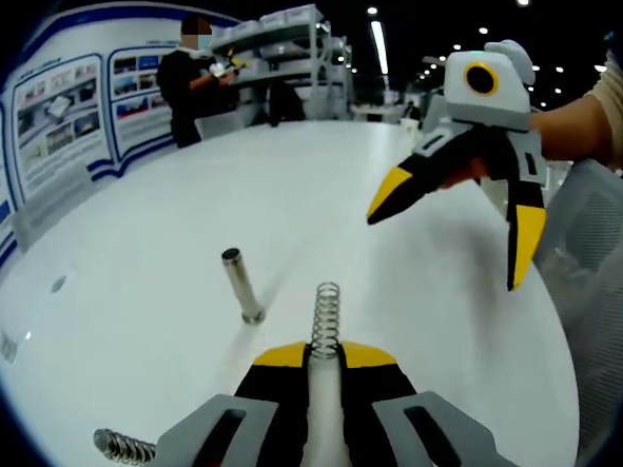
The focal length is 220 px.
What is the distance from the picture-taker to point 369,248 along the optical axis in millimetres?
211

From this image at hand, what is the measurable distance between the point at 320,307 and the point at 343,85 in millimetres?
3411

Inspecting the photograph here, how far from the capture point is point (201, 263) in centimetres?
20.2

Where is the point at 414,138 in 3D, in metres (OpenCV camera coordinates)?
(0.419, -0.391, 0.788)

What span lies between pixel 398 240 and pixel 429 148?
0.329ft

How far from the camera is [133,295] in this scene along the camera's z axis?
0.529 feet

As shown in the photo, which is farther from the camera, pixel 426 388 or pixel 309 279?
pixel 309 279

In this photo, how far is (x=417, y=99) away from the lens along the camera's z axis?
4673 millimetres

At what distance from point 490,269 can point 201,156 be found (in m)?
0.797

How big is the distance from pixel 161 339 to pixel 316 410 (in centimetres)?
12.1

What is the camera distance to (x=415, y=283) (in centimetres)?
16.8

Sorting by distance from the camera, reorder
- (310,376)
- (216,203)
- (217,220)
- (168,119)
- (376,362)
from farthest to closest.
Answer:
(168,119) > (216,203) > (217,220) > (310,376) > (376,362)

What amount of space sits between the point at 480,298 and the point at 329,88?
302.9 centimetres

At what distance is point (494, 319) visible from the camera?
0.401 feet

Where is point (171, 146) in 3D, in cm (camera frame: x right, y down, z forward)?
(-148.2, -92.7, 189.9)

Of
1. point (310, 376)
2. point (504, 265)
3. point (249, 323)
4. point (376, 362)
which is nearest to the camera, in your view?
point (376, 362)

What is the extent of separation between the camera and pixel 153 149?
1708 millimetres

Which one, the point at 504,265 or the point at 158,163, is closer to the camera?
the point at 504,265

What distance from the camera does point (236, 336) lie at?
0.136m

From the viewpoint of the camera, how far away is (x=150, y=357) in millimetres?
112

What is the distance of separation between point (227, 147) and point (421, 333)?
0.834 metres

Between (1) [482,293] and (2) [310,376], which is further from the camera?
(1) [482,293]

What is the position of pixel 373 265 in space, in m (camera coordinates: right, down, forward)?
(0.054, 0.028, 0.190)
